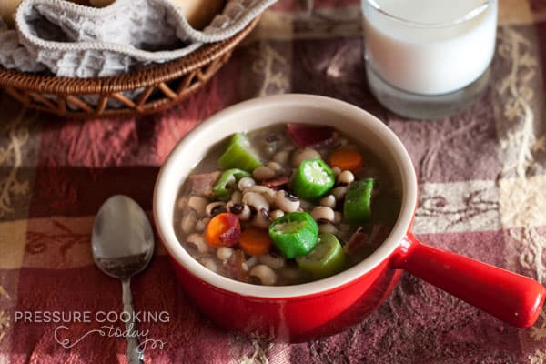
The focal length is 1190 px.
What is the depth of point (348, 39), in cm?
78.4
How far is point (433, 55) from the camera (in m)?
0.691
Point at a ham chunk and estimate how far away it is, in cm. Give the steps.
Position in the image: (203, 184)
Opposite edges: (189, 190), (220, 174)
Size in pixels = sqrt((220 - 189)^2 + (190 - 174)^2) = 35 px
True size ≈ 1.9 cm
Distance from the camera = focal length * true size / size in pixels = 1190 * 1.9 / 35 = 64.6 cm
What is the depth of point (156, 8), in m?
0.667
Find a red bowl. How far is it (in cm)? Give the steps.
Position in the image: (350, 283)
Opposite edges: (156, 182), (539, 308)
Size in pixels = sqrt((539 - 156)^2 + (308 - 182)^2) = 403 px
True size ≈ 20.1 cm
Distance from the camera = focal length * true size / size in pixels = 1190 * 20.1 / 403 = 59.4 cm
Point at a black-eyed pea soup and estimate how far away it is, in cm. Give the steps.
Position in the image: (285, 206)
Opposite edges: (174, 218), (399, 193)
Size in pixels = sqrt((399 - 174)^2 + (218 - 193)^2) = 226 px
True size ≈ 11.9 cm
Distance from the camera = focal length * true size / size in pixels = 1190 * 11.9 / 226 = 62.7 cm
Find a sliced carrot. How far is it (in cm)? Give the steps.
Position in the image: (223, 230)
Opposite edges: (207, 241), (237, 219)
Size in pixels = sqrt((237 - 207)^2 + (241 - 219)^2) = 37 px
True size ≈ 1.9 cm
Distance from the camera = focal length * true size / size in pixels = 1190 * 1.9 / 37 = 61.1 cm
